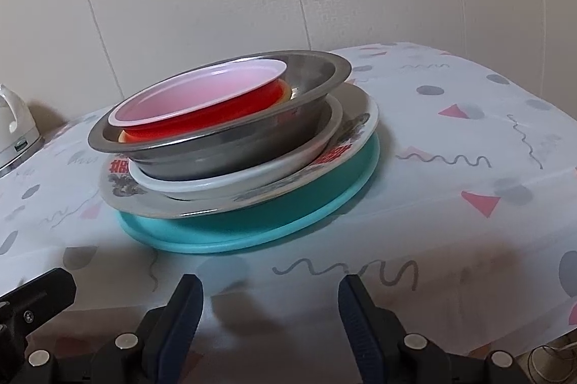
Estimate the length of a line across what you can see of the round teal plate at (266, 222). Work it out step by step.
Actual size ≈ 14.0 cm
Edges: (143, 242), (372, 172)
Size in pixels = sqrt((372 - 143)^2 + (242 - 172)^2) = 239 px
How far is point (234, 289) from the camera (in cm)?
13.9
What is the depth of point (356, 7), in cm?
48.1
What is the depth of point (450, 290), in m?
0.115
